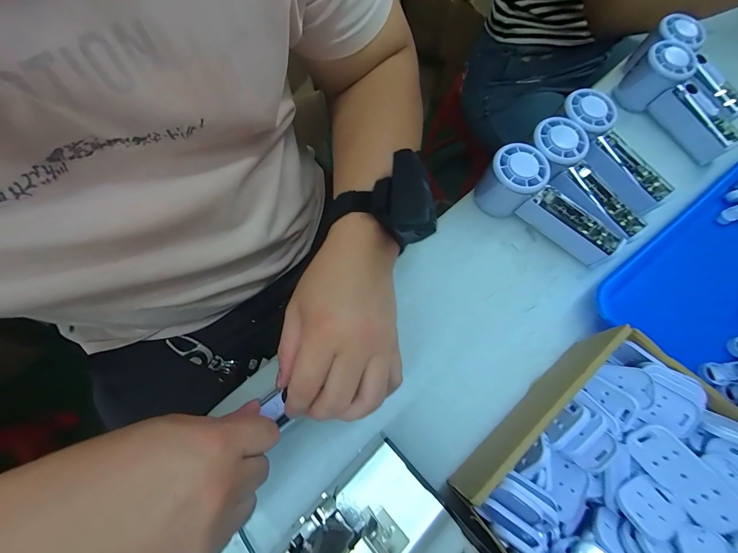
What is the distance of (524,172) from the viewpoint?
1.027ft

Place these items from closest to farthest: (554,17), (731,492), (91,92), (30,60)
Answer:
(30,60) → (91,92) → (731,492) → (554,17)

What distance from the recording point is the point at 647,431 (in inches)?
8.40

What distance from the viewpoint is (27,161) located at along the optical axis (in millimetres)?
168

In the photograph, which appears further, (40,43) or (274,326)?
(274,326)

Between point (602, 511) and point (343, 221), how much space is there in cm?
27.0

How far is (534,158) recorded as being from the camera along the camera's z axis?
31.7cm

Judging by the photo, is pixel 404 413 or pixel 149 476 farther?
pixel 404 413

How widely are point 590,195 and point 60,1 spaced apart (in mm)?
415

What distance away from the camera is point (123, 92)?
0.17 metres

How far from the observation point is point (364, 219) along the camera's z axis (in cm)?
24.8

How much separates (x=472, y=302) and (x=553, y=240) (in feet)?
0.38

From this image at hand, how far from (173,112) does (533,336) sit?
342mm

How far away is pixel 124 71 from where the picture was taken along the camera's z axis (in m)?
0.17

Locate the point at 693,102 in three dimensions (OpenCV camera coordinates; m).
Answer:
(0.387, -0.207, 0.377)

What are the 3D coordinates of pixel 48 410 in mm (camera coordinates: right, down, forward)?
(-866, 361, 851)

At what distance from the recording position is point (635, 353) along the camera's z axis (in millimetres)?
252

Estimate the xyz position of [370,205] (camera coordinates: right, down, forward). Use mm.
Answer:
(2, -55, 245)

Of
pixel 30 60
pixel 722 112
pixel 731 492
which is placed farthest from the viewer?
pixel 722 112

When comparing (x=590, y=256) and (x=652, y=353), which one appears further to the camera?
(x=590, y=256)

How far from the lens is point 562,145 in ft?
1.06

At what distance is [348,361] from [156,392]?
1.198 ft

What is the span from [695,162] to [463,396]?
425mm
